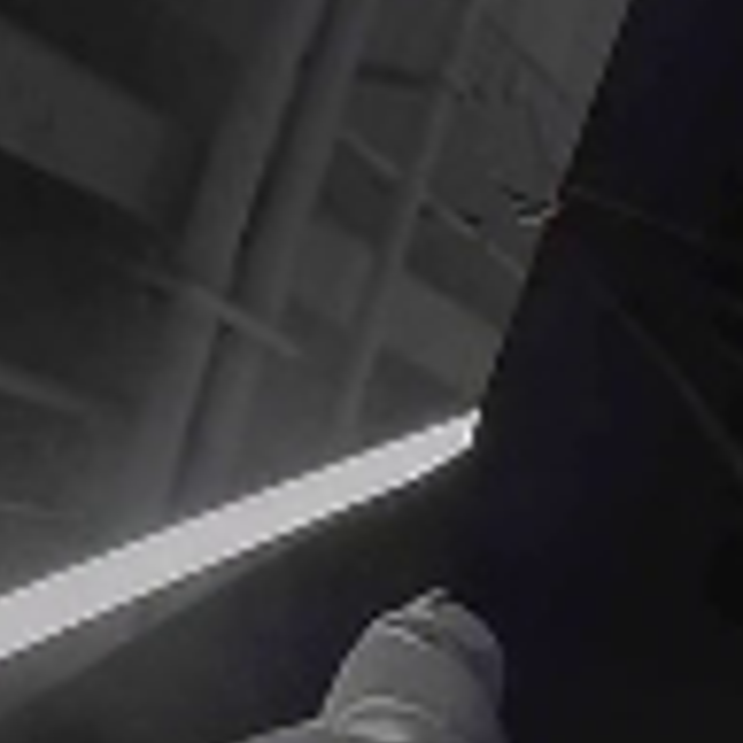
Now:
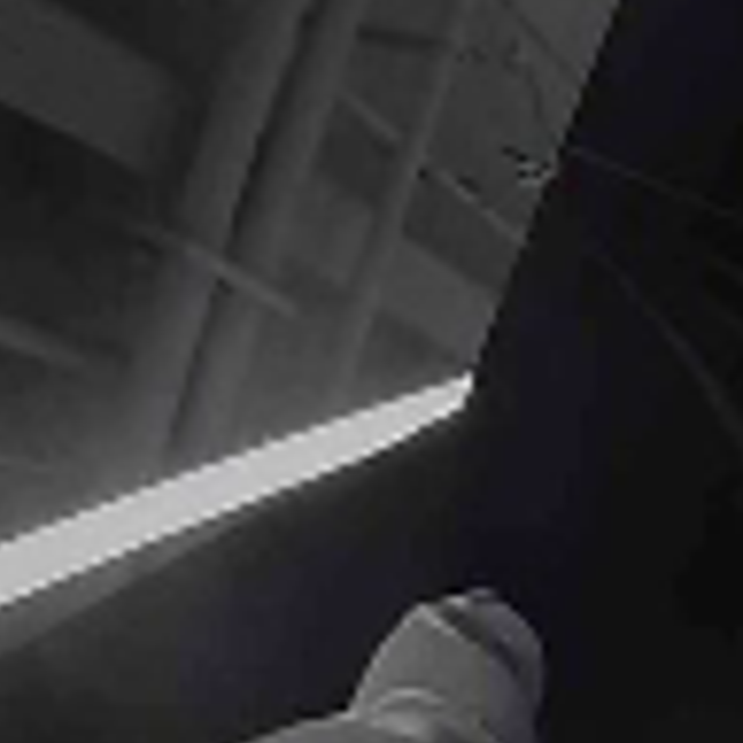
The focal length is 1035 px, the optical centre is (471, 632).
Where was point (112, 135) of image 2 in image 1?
[112, 179]
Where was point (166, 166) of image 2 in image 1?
[167, 209]
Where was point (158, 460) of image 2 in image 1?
[164, 505]
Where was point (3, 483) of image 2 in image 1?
[9, 529]
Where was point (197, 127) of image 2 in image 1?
[197, 170]
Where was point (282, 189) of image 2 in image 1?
[283, 230]
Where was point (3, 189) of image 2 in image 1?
[5, 236]
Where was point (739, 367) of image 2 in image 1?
out of view
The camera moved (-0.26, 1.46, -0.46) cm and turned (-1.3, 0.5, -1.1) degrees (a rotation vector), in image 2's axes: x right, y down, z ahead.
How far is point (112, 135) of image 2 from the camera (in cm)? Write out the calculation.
In image 1: (112, 179)
Lens distortion: too large to triangulate
Depth: about 203.0 cm
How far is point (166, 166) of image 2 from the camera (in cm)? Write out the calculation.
In image 1: (167, 209)
Lens distortion: too large to triangulate
Depth: about 217.0 cm
